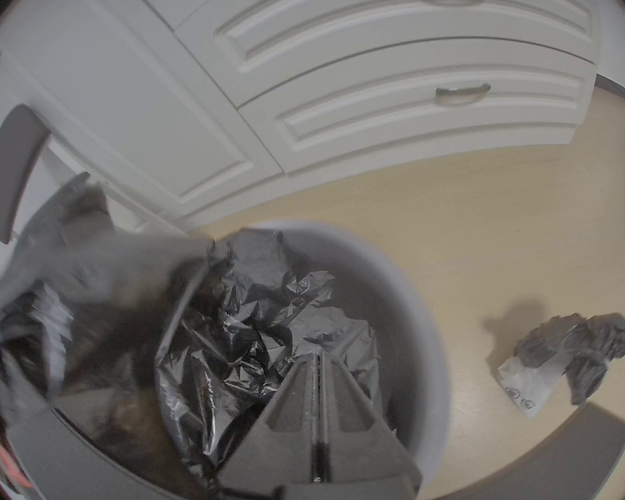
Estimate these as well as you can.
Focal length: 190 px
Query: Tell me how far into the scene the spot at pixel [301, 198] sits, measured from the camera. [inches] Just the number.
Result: 19.9
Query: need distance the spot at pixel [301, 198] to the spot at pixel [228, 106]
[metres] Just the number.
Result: 0.277
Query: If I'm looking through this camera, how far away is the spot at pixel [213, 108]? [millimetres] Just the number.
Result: 292
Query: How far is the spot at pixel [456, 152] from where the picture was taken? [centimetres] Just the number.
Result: 36.3
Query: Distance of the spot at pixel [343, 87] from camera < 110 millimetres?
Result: No.
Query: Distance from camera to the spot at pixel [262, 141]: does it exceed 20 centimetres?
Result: Yes.
